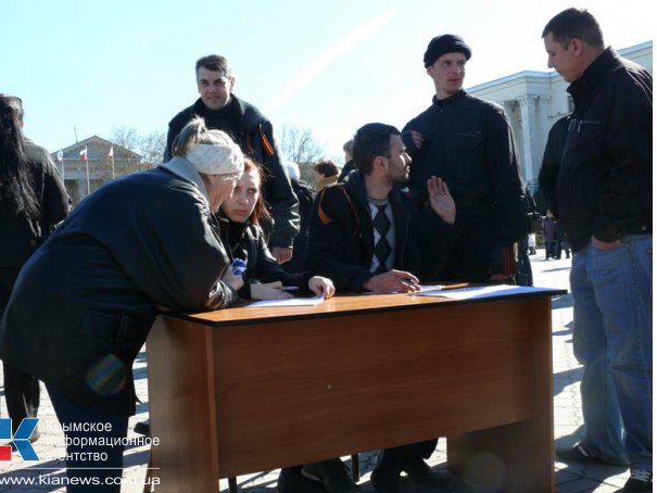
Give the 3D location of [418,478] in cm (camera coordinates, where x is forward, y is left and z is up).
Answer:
(347, -42, -107)

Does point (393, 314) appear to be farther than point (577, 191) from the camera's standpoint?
No

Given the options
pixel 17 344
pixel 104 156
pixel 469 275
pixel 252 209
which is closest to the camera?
pixel 17 344

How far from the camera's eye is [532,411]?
9.91 ft

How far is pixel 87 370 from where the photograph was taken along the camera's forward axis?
231 centimetres

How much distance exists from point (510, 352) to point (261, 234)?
1.23 m

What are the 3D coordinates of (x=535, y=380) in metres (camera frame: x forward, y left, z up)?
(3.01, -0.83, -0.54)

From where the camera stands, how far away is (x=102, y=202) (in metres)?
2.37

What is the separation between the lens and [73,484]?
95.3 inches

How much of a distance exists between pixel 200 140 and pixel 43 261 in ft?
2.22

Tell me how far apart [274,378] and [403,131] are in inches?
84.4

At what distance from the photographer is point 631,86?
3121mm

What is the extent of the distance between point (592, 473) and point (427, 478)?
0.78m

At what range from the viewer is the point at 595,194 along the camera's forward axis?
3293mm

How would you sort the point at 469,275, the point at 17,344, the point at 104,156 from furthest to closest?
the point at 104,156 > the point at 469,275 > the point at 17,344

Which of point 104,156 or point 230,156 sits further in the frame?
point 104,156

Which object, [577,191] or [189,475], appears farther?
[577,191]

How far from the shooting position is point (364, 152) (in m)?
3.56

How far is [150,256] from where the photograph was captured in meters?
2.31

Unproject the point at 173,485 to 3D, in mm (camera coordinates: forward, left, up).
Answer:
(2663, 555, -856)

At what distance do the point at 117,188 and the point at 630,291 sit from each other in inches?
86.2

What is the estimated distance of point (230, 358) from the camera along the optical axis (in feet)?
7.74

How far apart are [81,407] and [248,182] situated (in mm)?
1148
